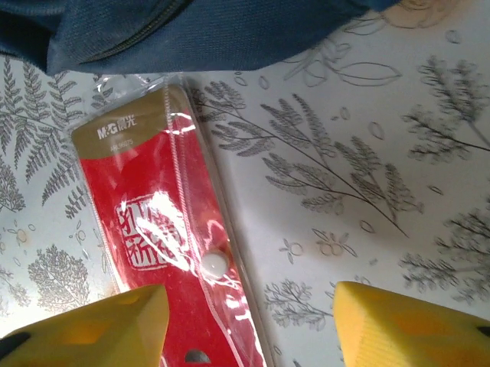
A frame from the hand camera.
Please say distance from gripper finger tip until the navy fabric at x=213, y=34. The gap from the gripper tips to the navy fabric at x=213, y=34 is around 0.082 metres.
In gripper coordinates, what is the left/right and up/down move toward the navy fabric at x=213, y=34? To center the navy fabric at x=213, y=34 on the tool axis, the gripper moves 0.011 metres to the left and 0.074 metres up.
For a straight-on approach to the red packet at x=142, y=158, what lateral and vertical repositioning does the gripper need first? You point straight at the red packet at x=142, y=158 after moving 0.052 metres to the left and 0.021 metres up.
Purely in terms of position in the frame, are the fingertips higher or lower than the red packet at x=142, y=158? The fingertips are lower in the frame.
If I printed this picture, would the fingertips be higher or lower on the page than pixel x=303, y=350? The fingertips are higher in the picture.
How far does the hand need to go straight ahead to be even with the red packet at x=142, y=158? The remaining forward travel before the fingers are even with the red packet at x=142, y=158 is 0.068 metres.
